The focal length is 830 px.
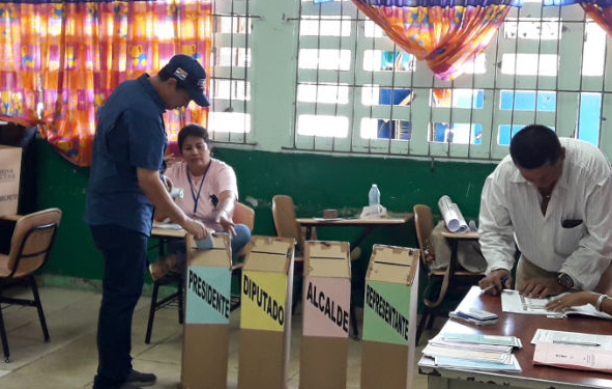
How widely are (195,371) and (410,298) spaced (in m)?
1.19

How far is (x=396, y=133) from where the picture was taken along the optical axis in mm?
5925

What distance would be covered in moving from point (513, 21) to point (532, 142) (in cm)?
266

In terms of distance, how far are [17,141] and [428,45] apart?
10.5ft

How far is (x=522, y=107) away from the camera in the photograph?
5.67 meters

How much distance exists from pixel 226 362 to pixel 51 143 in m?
3.03

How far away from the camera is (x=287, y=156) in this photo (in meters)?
6.11

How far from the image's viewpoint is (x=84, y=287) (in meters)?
6.65

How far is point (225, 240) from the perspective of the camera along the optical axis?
14.0ft

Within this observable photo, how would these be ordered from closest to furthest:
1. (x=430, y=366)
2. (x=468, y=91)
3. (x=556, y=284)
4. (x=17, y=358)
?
(x=430, y=366) < (x=556, y=284) < (x=17, y=358) < (x=468, y=91)

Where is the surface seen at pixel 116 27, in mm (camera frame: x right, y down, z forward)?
(-1421, -1250, 6232)

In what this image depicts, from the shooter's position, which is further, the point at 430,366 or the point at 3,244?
the point at 3,244

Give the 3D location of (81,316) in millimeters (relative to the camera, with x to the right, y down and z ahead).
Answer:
(-1570, 854, 5808)

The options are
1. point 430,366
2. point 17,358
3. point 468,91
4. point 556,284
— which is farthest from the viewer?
point 468,91

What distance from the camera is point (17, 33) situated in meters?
6.52

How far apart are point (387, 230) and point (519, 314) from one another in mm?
2935

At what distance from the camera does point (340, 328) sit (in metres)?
4.03

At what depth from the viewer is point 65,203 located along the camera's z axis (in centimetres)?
664

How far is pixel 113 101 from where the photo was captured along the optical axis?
12.8ft

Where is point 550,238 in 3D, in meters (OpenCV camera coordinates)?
(1.06, 0.19, 3.60)

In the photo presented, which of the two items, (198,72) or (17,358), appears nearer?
(198,72)

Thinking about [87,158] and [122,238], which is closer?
[122,238]

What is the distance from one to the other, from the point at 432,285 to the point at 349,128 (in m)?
1.27
